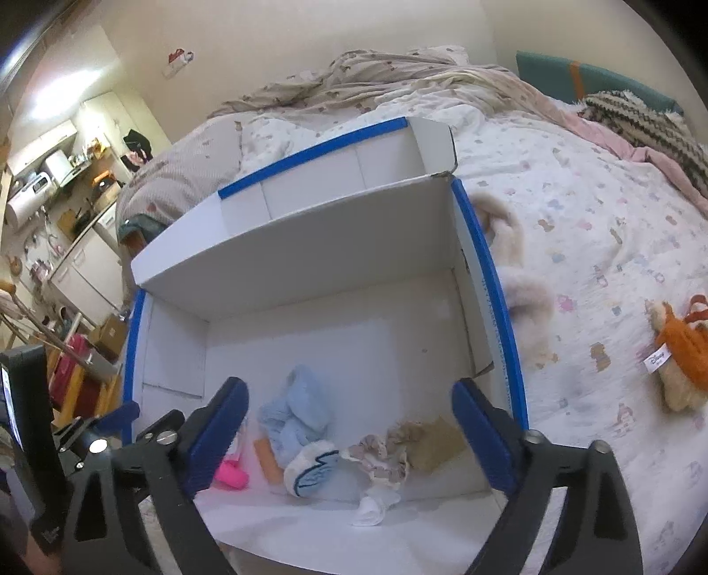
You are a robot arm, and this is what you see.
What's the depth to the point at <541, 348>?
21.4 cm.
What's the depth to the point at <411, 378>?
23.5 cm.
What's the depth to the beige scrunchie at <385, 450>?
19.7 cm.
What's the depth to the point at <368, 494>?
18.2 cm.
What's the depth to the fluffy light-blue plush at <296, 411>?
21.6 cm.
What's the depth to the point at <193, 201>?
54.5 cm.
